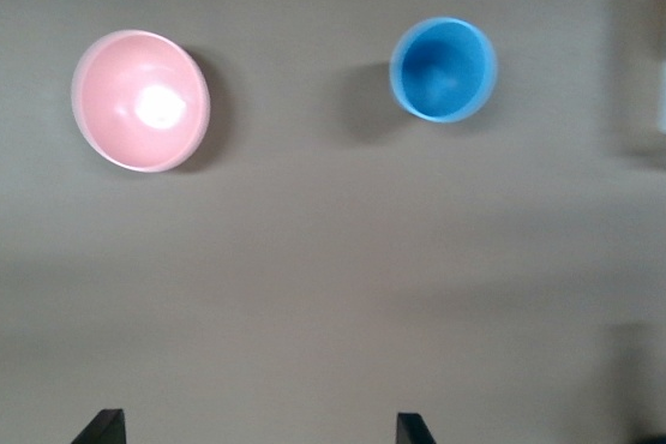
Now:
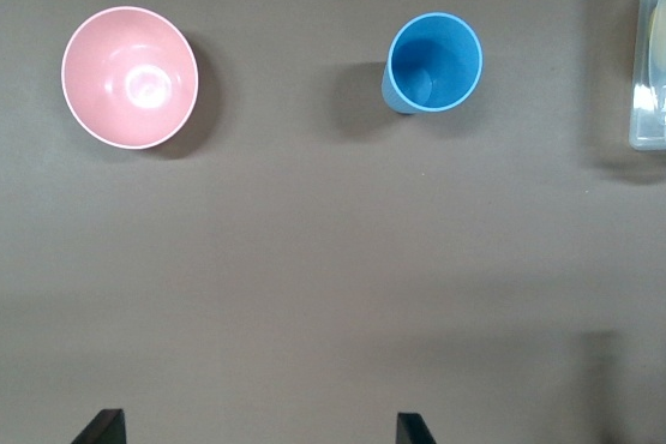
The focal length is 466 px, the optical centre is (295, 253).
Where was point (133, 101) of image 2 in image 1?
[146, 122]
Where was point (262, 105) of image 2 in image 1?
[272, 114]
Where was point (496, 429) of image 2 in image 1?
[520, 420]
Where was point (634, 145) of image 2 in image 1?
[663, 130]
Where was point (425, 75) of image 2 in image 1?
[437, 72]
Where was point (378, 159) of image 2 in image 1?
[392, 161]
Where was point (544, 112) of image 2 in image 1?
[565, 101]
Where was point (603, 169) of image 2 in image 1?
[630, 158]
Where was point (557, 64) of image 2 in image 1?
[579, 49]
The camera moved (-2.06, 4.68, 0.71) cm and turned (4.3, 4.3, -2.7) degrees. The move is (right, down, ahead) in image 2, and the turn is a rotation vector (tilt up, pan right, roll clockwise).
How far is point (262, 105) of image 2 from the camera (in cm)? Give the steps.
Match in image 1: (272, 114)
Lens distortion: small
With the camera's turn undone = (272, 114) rotated by (-4.3, -4.3, 2.7) degrees = (243, 149)
Shift in y = 149 - 105 = 44 px
Pixels from centre = 149 - 253 = -104 px
Depth = (focal length * move down - pixels from centre * move ahead) / shift = (466 * 4.68 - (-104) * 0.71) / 44 = (2180.88 - (-73.84)) / 44 = 2254.72 / 44 = 51.2 cm
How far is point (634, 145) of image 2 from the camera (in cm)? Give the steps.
Match in image 1: (663, 130)
Lens distortion: small
With the camera's turn undone = (663, 130) rotated by (-4.3, -4.3, 2.7) degrees = (609, 188)
Shift in y = 188 - 145 = 43 px
Pixels from centre = 188 - 253 = -65 px
Depth = (focal length * move down - pixels from centre * move ahead) / shift = (466 * 4.68 - (-65) * 0.71) / 43 = (2180.88 - (-46.15)) / 43 = 2227.03 / 43 = 51.8 cm
